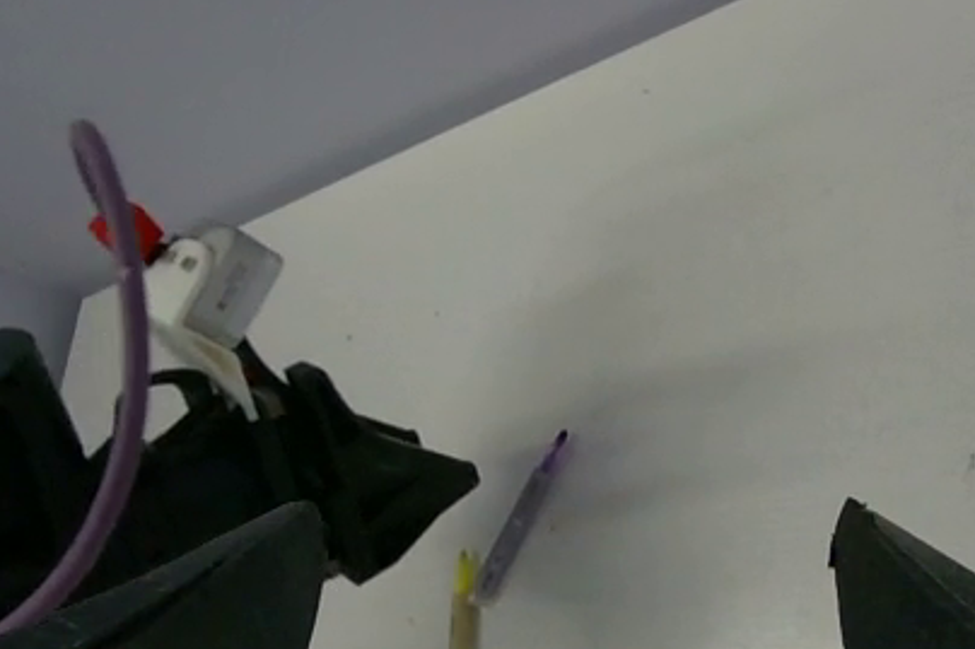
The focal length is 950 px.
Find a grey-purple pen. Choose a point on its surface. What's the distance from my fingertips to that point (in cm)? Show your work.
Where the fingertips would meet: pixel (574, 528), depth ≈ 14.9 cm
Grey-purple pen: pixel (522, 517), depth ≈ 51.9 cm
Ahead = object depth - fingertip depth = 51.9 - 14.9 = 37.0 cm
Right of the fingertips ≈ -4.2 cm
Down from the fingertips ≈ 4.0 cm
Distance = √(ahead² + right² + down²) = √(37.0² + (-4.2)² + 4.0²) = 37.5 cm
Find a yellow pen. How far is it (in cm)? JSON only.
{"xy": [462, 606], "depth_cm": 52.4}
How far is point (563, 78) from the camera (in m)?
0.631
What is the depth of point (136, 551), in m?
0.357
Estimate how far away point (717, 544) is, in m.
0.447
